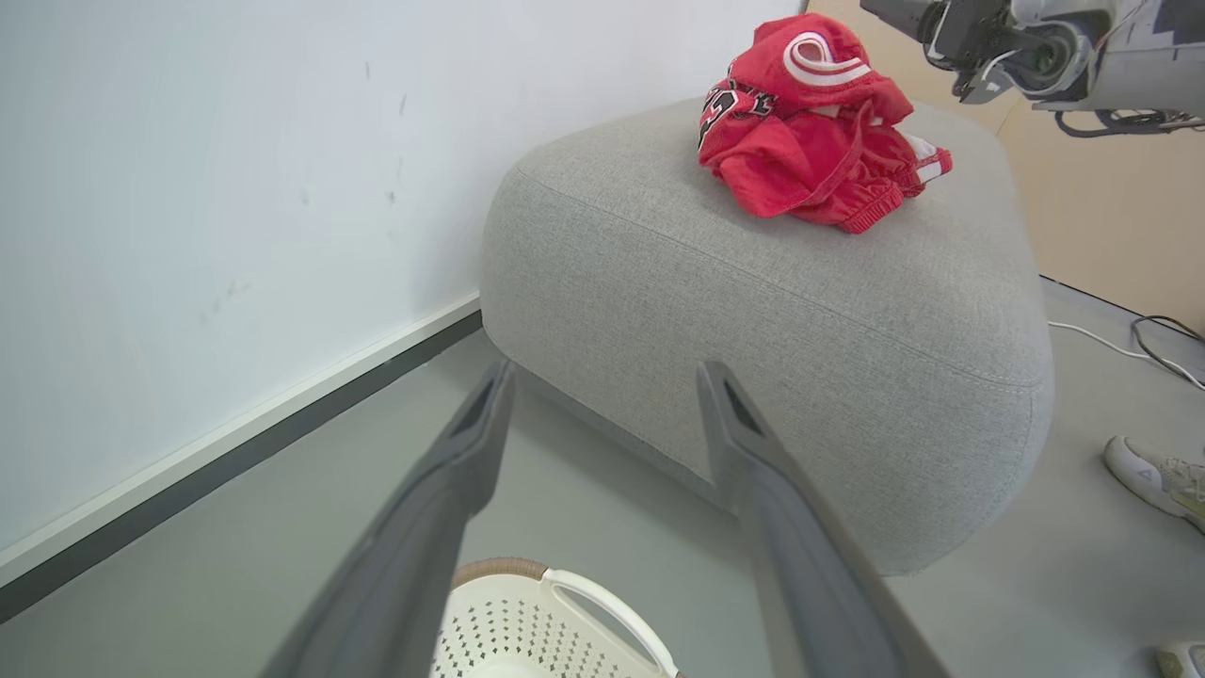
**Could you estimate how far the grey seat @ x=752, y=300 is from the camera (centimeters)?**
36.7 centimeters.

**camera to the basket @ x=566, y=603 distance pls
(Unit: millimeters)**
343 millimeters.

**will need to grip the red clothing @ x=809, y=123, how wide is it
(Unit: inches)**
6.1 inches.

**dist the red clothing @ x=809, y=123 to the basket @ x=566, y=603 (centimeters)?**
43.6 centimeters.

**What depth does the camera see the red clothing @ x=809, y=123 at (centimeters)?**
37.3 centimeters.

